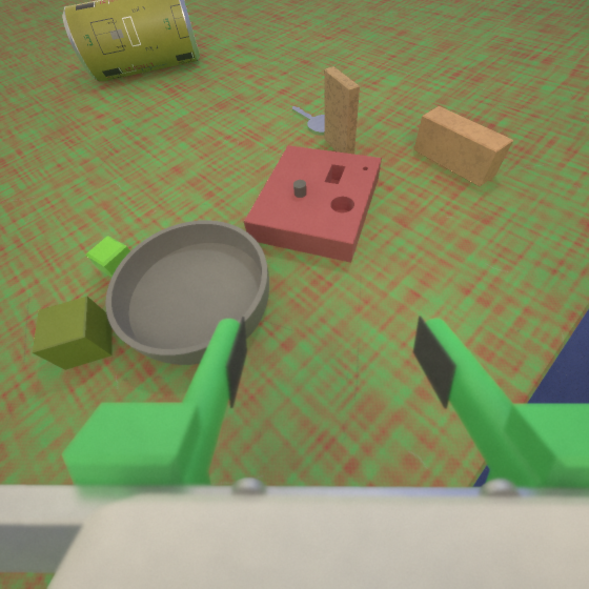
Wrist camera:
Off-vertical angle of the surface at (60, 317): 90°
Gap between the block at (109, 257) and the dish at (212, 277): 1.1 cm
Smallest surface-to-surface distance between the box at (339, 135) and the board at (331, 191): 1.5 cm
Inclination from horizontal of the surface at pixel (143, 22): 59°
